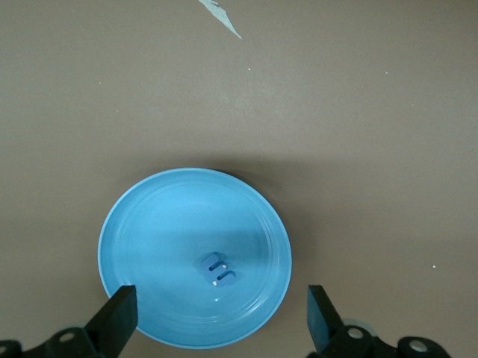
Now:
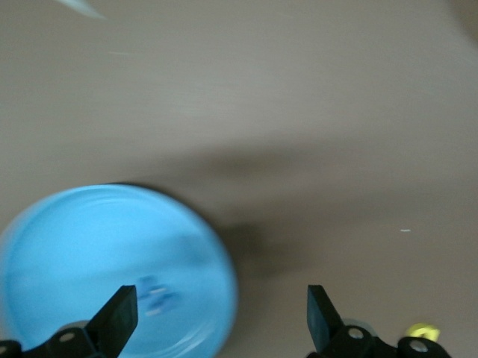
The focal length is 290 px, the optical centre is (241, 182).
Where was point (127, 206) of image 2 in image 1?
[219, 191]
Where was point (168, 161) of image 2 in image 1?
[260, 161]
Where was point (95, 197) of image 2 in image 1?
[197, 177]
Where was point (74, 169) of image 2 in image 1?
[181, 150]
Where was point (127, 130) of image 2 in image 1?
[234, 128]
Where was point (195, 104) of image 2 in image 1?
[294, 121]
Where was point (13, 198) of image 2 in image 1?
[125, 163]
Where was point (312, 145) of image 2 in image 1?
[378, 176]
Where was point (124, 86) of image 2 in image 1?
[242, 93]
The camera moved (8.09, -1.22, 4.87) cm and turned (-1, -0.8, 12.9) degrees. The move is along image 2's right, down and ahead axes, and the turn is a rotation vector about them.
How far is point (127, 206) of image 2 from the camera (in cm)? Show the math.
Same point in image 1: (219, 191)
Lens distortion: small
Without the rotation = (219, 191) rotated by (1, 0.8, -12.9) degrees = (225, 190)
Disparity in x = 225 - 127 = 98 px
Pixels from centre = 225 - 241 = -16 px
Depth = (focal length * move right - pixels from centre * move ahead) / disparity = (290 * 8.09 - (-16) * 4.87) / 98 = (2346.1 - (-77.92)) / 98 = 2424.02 / 98 = 24.7 cm
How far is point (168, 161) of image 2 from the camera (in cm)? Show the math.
Same point in image 1: (260, 161)
Lens distortion: small
Without the rotation = (260, 161) rotated by (1, 0.8, -12.9) degrees = (258, 152)
Disparity in x = 258 - 168 = 90 px
Pixels from centre = 258 - 241 = 17 px
Depth = (focal length * move right - pixels from centre * move ahead) / disparity = (290 * 8.09 - 17 * 4.87) / 90 = (2346.1 - 82.79) / 90 = 2263.31 / 90 = 25.1 cm
